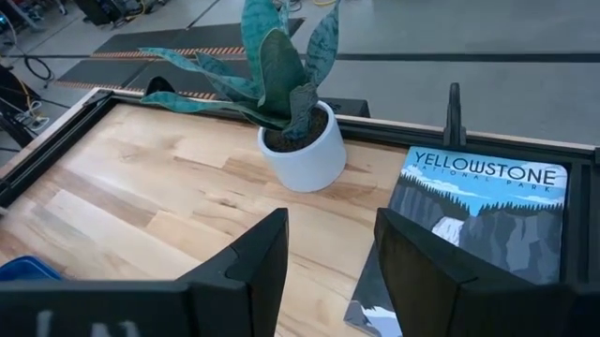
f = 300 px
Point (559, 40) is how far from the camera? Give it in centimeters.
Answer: Maybe 164.0 centimeters.
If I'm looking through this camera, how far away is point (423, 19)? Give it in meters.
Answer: About 2.192 meters.
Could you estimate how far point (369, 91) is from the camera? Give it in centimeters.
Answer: Close to 188.1 centimeters.
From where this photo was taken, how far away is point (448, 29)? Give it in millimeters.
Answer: Point (448, 29) sits about 2012 millimeters away.
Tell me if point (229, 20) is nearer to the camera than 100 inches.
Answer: No
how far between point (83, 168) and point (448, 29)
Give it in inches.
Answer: roughly 86.5 inches
